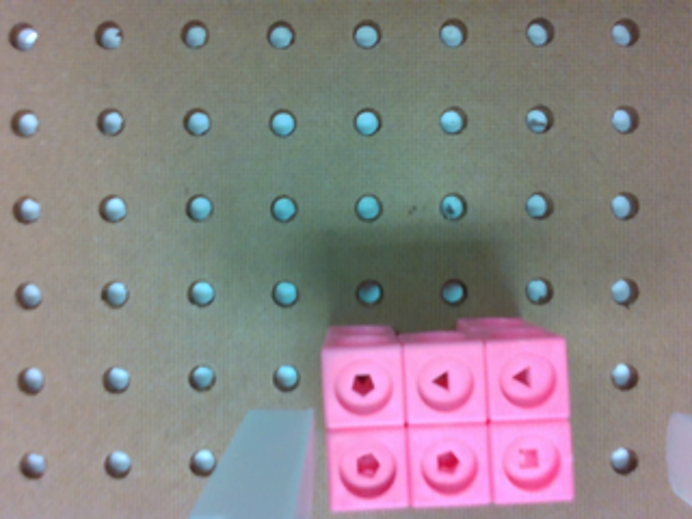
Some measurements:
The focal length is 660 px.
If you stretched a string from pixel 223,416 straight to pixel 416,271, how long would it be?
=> About 72 millimeters
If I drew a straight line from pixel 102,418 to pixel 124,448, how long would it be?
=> About 11 millimeters
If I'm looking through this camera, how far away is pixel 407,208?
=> About 198 millimeters
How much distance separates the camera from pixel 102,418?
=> About 200 millimeters
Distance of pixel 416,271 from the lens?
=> About 199 millimeters
